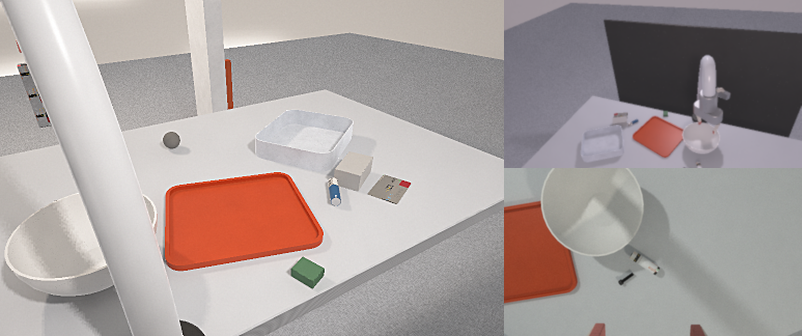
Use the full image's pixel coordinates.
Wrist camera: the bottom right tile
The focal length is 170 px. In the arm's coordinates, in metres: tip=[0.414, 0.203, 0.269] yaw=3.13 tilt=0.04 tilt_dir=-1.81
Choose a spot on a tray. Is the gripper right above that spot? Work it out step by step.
Tray: pixel (526, 256)
Going straight down, the gripper lands at: (648, 258)
Error right in the image ≈ -0.276 m
Error up in the image ≈ 0.000 m
Image right, in the arm's axes = (cos(yaw), sin(yaw)) = (cos(3.13), sin(3.13)) = (-1.000, 0.012)
Image up, in the arm's axes = (-sin(yaw), cos(yaw)) = (-0.012, -1.000)
Move = error right · image right + error up · image up = -0.276 · (-1.000, 0.012) + 0.000 · (-0.012, -1.000) = (0.276, -0.003) m
New position = tip + move = (0.414, 0.203) + (0.276, -0.003) = (0.690, 0.200) m
Length of the move = √(0.276² + (-0.003)²) = 0.276 m
Lined up (within 0.02 m)? 0.276 ≥ 0.02, so no
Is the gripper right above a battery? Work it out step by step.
Battery: pixel (645, 262)
Going straight down, the gripper lands at: (648, 258)
Error right in the image ≈ -0.007 m
Error up in the image ≈ -0.005 m
Image right, in the arm's axes = (cos(yaw), sin(yaw)) = (cos(3.13), sin(3.13)) = (-1.000, 0.012)
Image up, in the arm's axes = (-sin(yaw), cos(yaw)) = (-0.012, -1.000)
Move = error right · image right + error up · image up = -0.007 · (-1.000, 0.012) + (-0.005) · (-0.012, -1.000) = (0.007, 0.005) m
New position = tip + move = (0.414, 0.203) + (0.007, 0.005) = (0.421, 0.208) m
Length of the move = √(0.007² + 0.005²) = 0.009 m
Lined up (within 0.02 m)? 0.009 < 0.02, so yes
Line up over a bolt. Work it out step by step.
Bolt: pixel (625, 279)
Going straight down, the gripper lands at: (648, 258)
Error right in the image ≈ -0.052 m
Error up in the image ≈ -0.048 m
Image right, in the arm's axes = (cos(yaw), sin(yaw)) = (cos(3.13), sin(3.13)) = (-1.000, 0.012)
Image up, in the arm's axes = (-sin(yaw), cos(yaw)) = (-0.012, -1.000)
Move = error right · image right + error up · image up = -0.052 · (-1.000, 0.012) + (-0.048) · (-0.012, -1.000) = (0.053, 0.047) m
New position = tip + move = (0.414, 0.203) + (0.053, 0.047) = (0.467, 0.250) m
Length of the move = √(0.053² + 0.047²) = 0.071 m
Lined up before moving (within 0.02 m)? 0.071 ≥ 0.02, so no
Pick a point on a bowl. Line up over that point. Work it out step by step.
Bowl: pixel (592, 203)
Going straight down, the gripper lands at: (648, 258)
Error right in the image ≈ -0.124 m
Error up in the image ≈ 0.121 m
Image right, in the arm's axes = (cos(yaw), sin(yaw)) = (cos(3.13), sin(3.13)) = (-1.000, 0.012)
Image up, in the arm's axes = (-sin(yaw), cos(yaw)) = (-0.012, -1.000)
Move = error right · image right + error up · image up = -0.124 · (-1.000, 0.012) + 0.121 · (-0.012, -1.000) = (0.123, -0.122) m
New position = tip + move = (0.414, 0.203) + (0.123, -0.122) = (0.537, 0.081) m
Length of the move = √(0.123² + (-0.122)²) = 0.173 m
Lined up before moving (within 0.02 m)? 0.173 ≥ 0.02, so no
